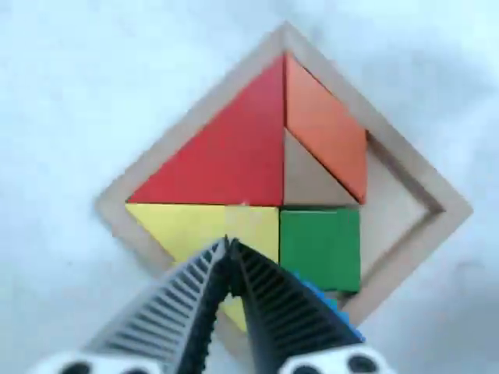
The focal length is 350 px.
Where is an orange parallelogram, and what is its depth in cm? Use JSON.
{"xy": [327, 125], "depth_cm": 15.1}
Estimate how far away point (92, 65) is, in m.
0.161
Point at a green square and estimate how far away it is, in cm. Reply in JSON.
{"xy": [320, 245], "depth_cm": 14.9}
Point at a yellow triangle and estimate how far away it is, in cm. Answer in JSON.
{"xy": [195, 226], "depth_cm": 15.0}
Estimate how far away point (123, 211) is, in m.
0.150
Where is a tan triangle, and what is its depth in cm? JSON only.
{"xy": [308, 178], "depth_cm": 15.1}
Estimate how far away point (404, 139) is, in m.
0.153
